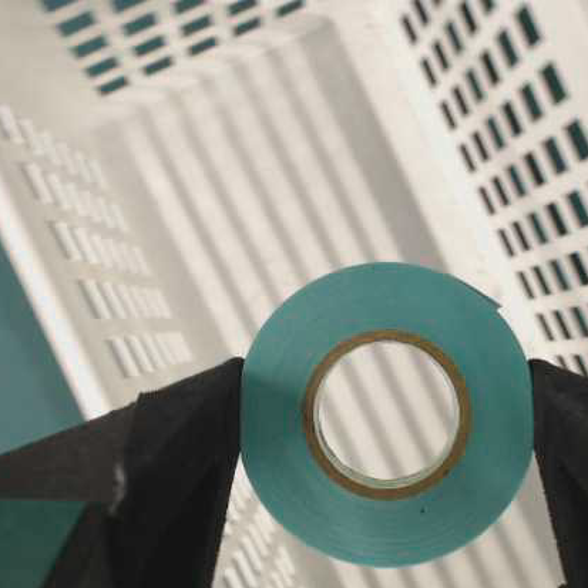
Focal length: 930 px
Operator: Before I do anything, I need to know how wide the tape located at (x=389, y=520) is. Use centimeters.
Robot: 4.6 cm
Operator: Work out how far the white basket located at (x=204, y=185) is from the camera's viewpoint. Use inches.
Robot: 12.6 in
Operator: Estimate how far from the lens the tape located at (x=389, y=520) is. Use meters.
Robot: 0.157 m
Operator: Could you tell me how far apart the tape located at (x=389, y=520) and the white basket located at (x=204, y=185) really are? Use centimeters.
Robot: 19.5 cm
